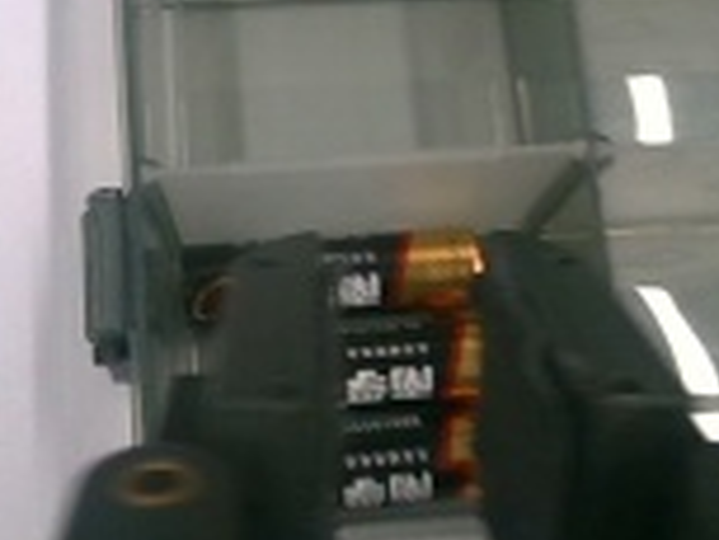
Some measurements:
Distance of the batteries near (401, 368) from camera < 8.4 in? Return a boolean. true
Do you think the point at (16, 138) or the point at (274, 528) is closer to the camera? the point at (274, 528)
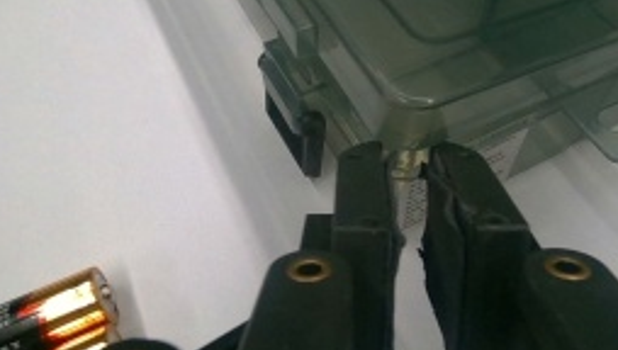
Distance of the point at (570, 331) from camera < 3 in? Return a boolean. true
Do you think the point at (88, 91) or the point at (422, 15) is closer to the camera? the point at (422, 15)
